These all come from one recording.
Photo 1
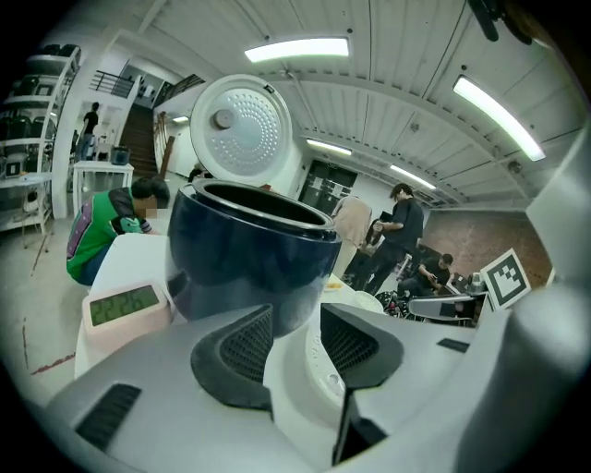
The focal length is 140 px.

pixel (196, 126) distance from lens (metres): 0.18
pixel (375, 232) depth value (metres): 1.99
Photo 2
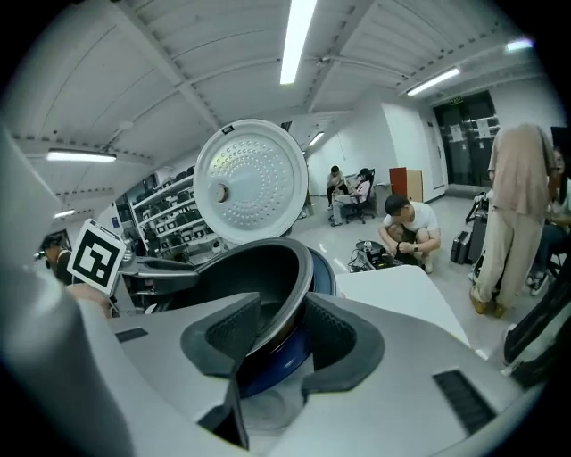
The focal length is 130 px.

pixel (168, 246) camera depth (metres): 2.55
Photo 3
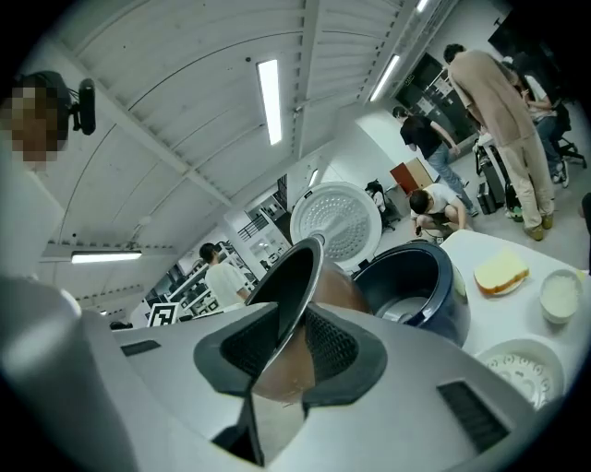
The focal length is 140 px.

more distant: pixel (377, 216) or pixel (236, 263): pixel (236, 263)
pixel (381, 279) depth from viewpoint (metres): 0.33
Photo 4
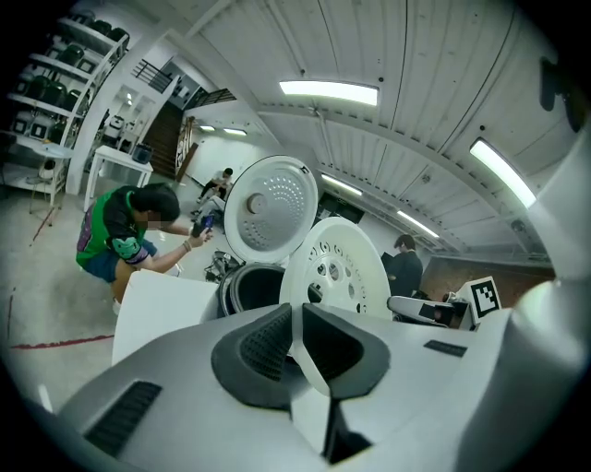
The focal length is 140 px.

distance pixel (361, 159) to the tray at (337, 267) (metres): 3.21
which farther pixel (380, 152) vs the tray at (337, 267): pixel (380, 152)
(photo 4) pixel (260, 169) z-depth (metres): 0.24
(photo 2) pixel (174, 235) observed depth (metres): 2.56
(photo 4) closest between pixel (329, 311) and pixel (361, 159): pixel (329, 311)
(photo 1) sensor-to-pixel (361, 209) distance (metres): 1.33
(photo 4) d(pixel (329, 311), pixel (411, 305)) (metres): 0.17
